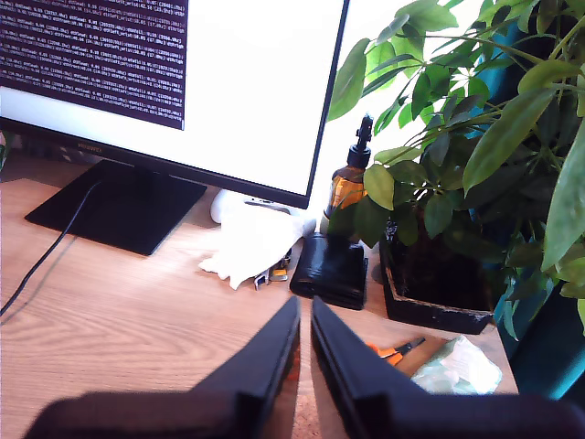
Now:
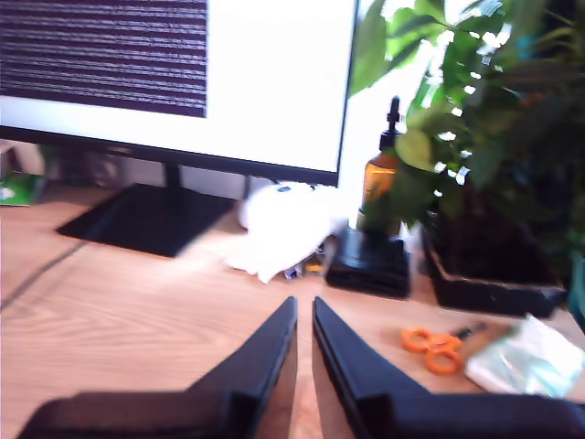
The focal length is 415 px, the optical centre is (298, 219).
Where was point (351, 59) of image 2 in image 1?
[329, 98]
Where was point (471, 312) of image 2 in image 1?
[414, 325]
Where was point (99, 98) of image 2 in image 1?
[70, 95]
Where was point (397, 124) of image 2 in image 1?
[367, 144]
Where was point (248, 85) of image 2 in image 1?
[226, 106]
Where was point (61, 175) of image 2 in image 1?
[23, 143]
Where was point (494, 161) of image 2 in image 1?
[448, 214]
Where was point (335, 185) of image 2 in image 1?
[305, 207]
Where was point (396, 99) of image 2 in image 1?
[368, 118]
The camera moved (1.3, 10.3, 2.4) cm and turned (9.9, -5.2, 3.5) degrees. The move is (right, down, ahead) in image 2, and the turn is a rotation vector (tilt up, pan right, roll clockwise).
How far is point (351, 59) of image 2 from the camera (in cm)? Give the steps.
In image 1: (329, 98)
Lens distortion: small
Corrected for the turn = (329, 98) rotated by (-9.9, 5.2, -3.5) degrees = (360, 169)
Shift in y = 169 - 59 = 110 px
Pixels from centre = 169 - 219 = -50 px
Depth = (focal length * move down - pixels from centre * move ahead) / shift = (415 * 10.3 - (-50) * 2.4) / 110 = (4274.5 - (-120)) / 110 = 4394.5 / 110 = 40.0 cm
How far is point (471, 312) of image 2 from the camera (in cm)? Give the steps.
In image 1: (414, 325)
Lens distortion: small
Corrected for the turn = (414, 325) rotated by (-9.9, 5.2, -3.5) degrees = (474, 401)
Shift in y = 401 - 312 = 89 px
Pixels from centre = 401 - 219 = 182 px
Depth = (focal length * move down - pixels from centre * move ahead) / shift = (415 * 10.3 - 182 * 2.4) / 89 = (4274.5 - 436.8) / 89 = 3837.7 / 89 = 43.1 cm
